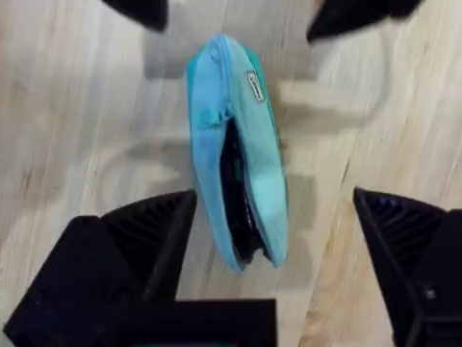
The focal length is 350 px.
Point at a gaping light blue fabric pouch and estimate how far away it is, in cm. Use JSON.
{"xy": [235, 148], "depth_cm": 31.9}
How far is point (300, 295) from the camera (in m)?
0.44
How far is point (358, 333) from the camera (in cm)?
46.3
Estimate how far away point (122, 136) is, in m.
0.37
